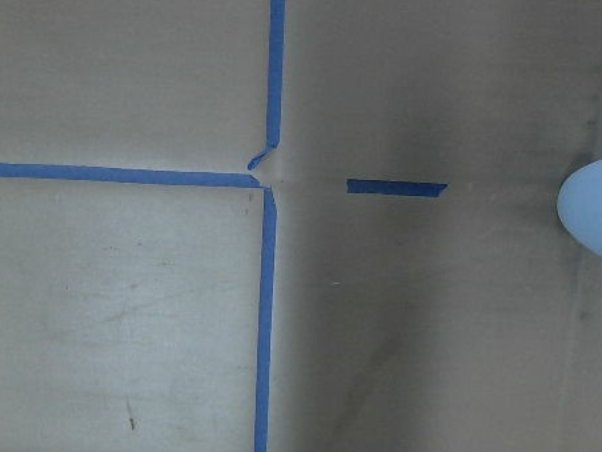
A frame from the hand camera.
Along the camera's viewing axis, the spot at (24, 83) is 44.6 centimeters out.
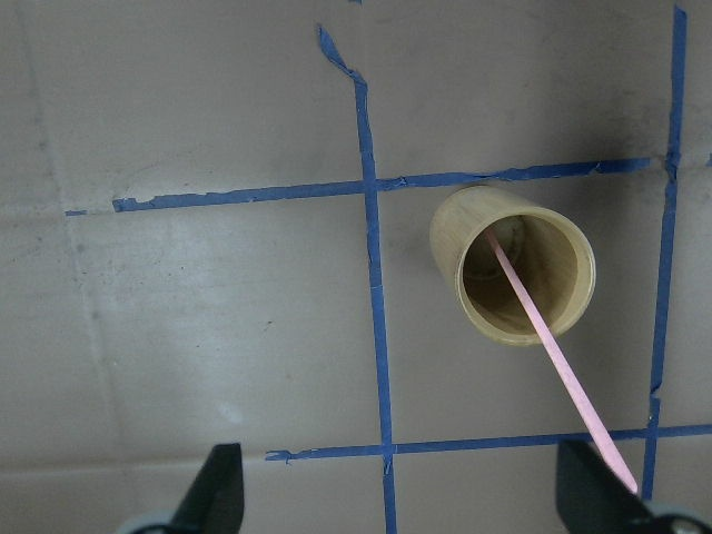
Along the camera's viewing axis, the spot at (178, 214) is 41.7 centimeters out.
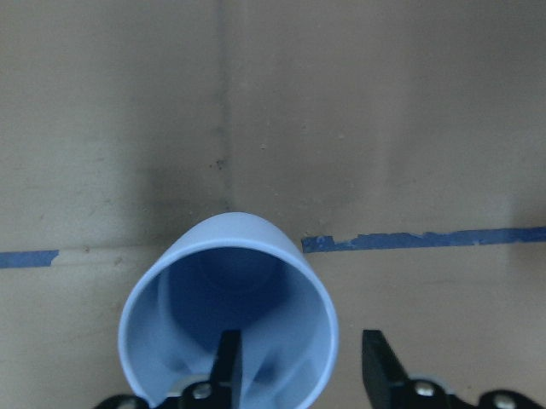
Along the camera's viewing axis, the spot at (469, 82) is 23.0 centimeters out.
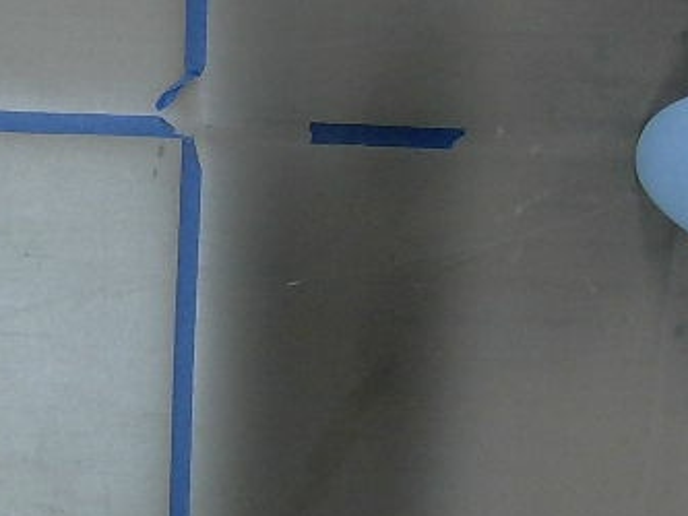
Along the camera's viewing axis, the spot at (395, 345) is 48.1 centimeters out.
